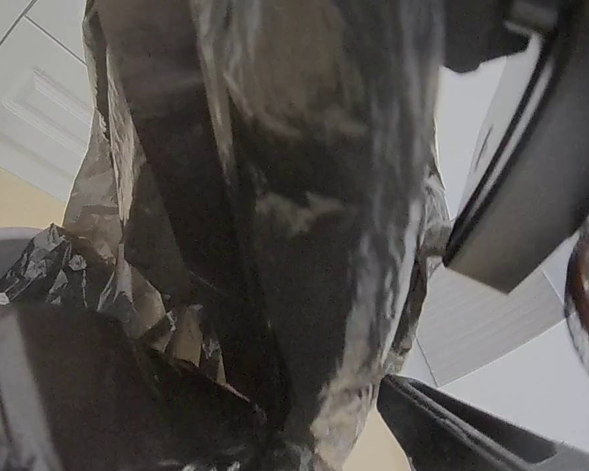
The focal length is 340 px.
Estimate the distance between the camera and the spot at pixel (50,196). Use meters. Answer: It's roughly 0.537 meters from the lens.
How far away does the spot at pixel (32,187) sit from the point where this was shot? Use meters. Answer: About 0.502 meters from the camera.
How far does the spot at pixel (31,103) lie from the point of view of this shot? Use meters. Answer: 0.384 meters, roughly.
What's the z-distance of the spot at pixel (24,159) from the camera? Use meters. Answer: The depth is 0.455 meters.
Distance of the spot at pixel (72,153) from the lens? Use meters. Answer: Approximately 0.481 meters.
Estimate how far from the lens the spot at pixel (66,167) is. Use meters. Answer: It's 0.497 meters away.
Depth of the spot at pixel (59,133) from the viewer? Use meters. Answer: Roughly 0.444 meters from the viewpoint.
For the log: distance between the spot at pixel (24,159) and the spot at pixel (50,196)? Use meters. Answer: Roughly 0.098 meters in a straight line.
